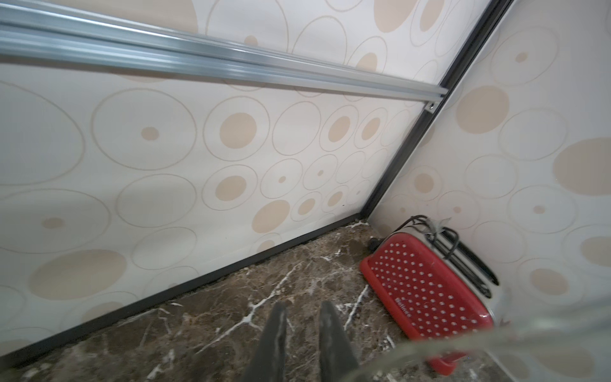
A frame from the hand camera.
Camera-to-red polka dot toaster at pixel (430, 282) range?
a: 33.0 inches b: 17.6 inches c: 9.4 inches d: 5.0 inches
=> b
